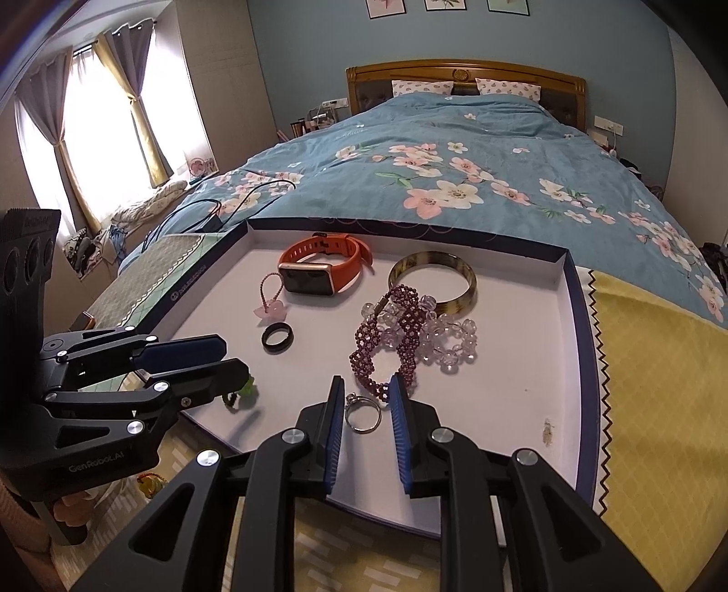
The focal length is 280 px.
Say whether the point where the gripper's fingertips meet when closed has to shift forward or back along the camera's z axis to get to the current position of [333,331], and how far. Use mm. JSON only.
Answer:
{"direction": "forward", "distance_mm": 51}

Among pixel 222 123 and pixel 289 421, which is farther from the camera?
pixel 222 123

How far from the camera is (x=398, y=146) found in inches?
24.69

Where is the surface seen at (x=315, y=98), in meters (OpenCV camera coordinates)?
(-0.457, -1.968, 1.940)

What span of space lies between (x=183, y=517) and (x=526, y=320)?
197mm

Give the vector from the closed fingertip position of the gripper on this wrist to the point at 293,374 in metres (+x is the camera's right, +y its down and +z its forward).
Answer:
(-0.044, -0.001, 0.032)

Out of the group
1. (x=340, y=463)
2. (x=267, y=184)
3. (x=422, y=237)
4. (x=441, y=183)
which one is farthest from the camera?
(x=267, y=184)

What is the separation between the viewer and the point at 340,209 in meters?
0.438

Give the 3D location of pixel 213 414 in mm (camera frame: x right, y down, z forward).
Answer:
(-94, 61, 147)

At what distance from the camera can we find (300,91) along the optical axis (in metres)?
1.923

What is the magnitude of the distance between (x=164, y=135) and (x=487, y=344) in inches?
109.23

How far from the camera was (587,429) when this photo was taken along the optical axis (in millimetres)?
88

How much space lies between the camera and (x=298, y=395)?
15.1 cm

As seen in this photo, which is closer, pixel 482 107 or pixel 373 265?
pixel 373 265

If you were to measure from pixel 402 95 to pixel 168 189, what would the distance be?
6.145 feet

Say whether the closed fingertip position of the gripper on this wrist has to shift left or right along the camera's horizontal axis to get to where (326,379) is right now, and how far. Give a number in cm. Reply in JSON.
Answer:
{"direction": "left", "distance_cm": 2.3}

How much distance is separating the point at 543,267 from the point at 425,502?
17.4 centimetres

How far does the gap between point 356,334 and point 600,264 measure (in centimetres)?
37.8

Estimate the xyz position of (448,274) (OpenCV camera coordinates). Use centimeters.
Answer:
(6.2, -3.1, 20.1)

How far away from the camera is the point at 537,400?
0.125 metres

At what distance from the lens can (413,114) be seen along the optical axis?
1228 millimetres

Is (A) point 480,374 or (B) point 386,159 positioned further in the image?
(B) point 386,159

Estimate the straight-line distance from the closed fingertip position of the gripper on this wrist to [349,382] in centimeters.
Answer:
2.6

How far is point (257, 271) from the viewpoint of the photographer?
0.243 metres

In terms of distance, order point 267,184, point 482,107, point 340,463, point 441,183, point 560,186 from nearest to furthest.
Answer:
point 340,463 < point 441,183 < point 560,186 < point 267,184 < point 482,107

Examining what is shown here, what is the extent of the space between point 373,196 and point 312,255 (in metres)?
0.245

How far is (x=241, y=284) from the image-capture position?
23.4 centimetres
